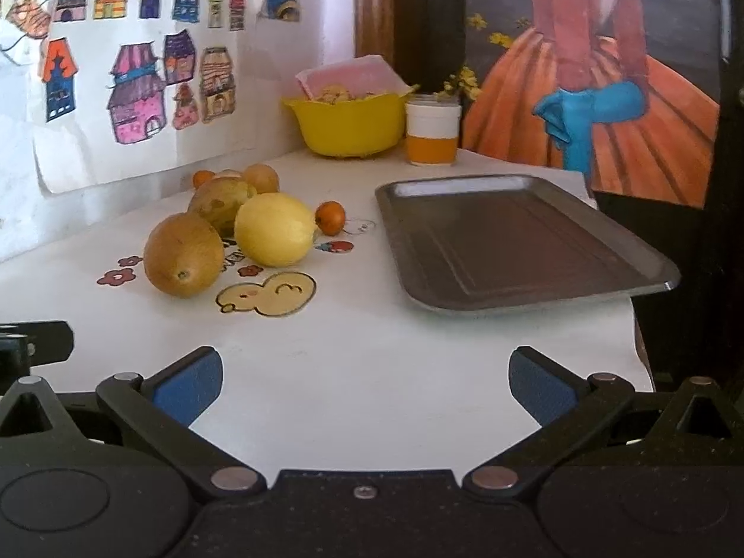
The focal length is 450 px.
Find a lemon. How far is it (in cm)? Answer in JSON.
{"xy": [276, 227], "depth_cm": 31.2}
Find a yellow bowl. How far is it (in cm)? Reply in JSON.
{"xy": [352, 128], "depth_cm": 65.3}
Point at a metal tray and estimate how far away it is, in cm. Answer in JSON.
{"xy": [480, 243], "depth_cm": 37.4}
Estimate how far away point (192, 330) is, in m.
0.25
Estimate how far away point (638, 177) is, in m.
0.85
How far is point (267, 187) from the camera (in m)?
0.49
